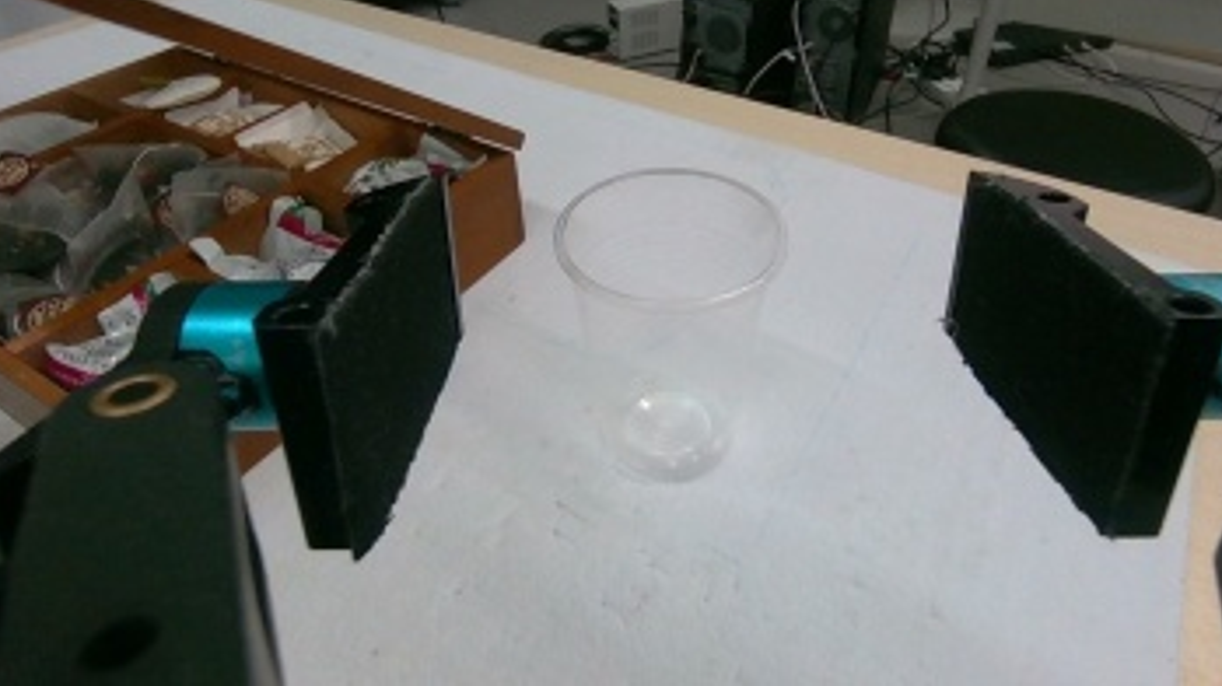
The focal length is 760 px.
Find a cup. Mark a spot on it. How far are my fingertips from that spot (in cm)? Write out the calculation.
Where the fingertips would meet: at (704, 309), depth ≈ 11.2 cm
Cup: at (674, 243), depth ≈ 26.7 cm
Ahead = object depth − fingertip depth = 26.7 − 11.2 = 15.5 cm
Right of the fingertips ≈ 0.2 cm
Down from the fingertips ≈ -1.4 cm
Distance = √(ahead² + right² + down²) = √(15.5² + 0.2² + (-1.4)²) = 15.6 cm
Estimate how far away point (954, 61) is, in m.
2.059
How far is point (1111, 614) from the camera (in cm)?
23.2
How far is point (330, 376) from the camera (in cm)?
7.4
